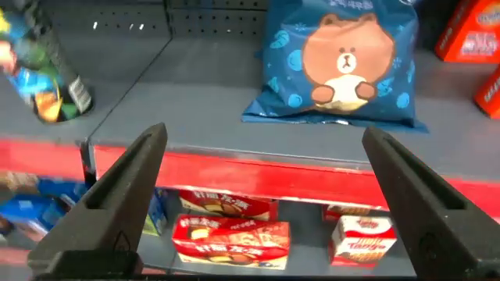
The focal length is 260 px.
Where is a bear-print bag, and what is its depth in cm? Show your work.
Location: (336, 63)
Opposite edges: (262, 57), (414, 66)
Span in the image = sqrt((414 - 262)^2 + (66 - 57)^2) = 152 px
Physical span ≈ 15.5 cm
Depth = focal length * physical span / span in the image = 260 * 15.5 / 152 = 26.5 cm
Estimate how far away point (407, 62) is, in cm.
24.8
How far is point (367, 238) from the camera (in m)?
0.474
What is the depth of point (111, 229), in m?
0.070
